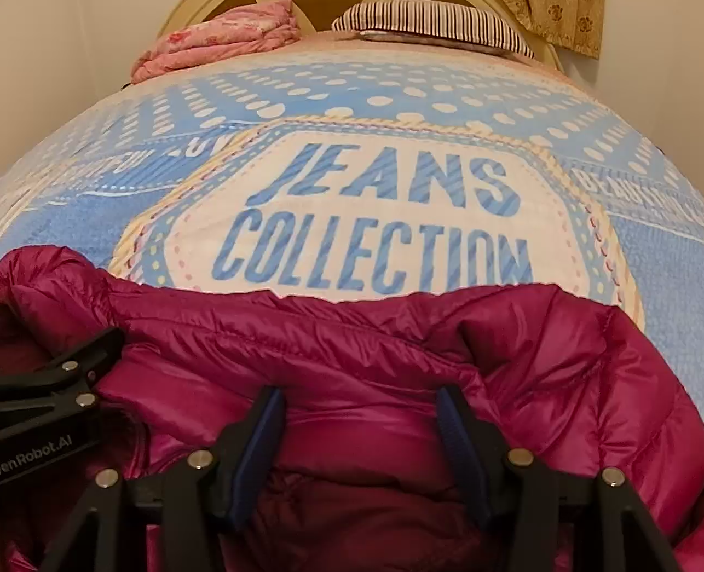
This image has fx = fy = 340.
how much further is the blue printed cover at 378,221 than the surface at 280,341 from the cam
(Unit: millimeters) 78 mm.
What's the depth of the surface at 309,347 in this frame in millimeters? 114 mm.
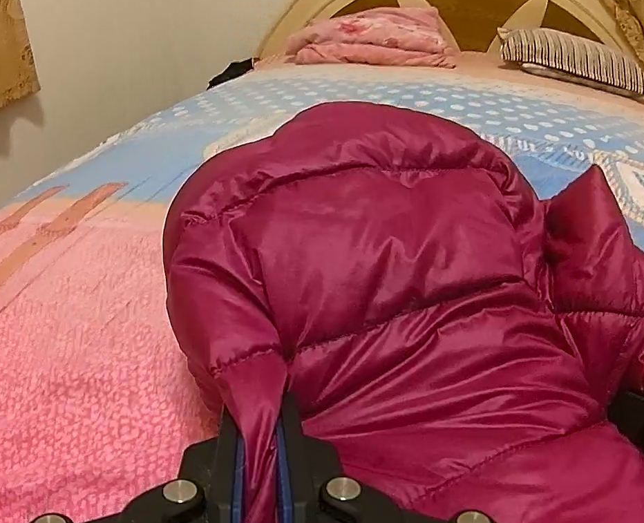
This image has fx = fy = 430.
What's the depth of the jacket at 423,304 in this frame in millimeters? 136 mm.
